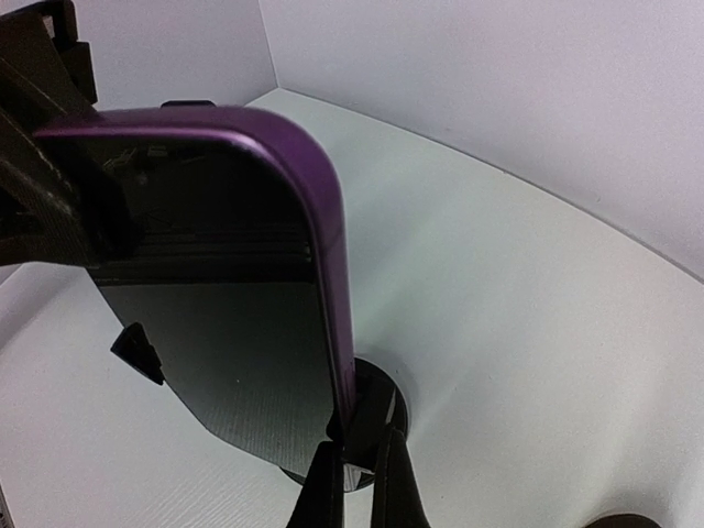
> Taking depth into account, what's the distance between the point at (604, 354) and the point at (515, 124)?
About 295 millimetres.
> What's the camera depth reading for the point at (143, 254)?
About 71 millimetres.
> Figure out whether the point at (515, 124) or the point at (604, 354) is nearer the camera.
The point at (604, 354).
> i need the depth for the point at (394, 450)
About 80 millimetres.
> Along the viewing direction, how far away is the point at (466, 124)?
About 477 millimetres.
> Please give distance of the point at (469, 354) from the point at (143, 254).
About 290 millimetres.
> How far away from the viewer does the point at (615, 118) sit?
About 317 millimetres.
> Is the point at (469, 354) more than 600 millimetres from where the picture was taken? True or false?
False.
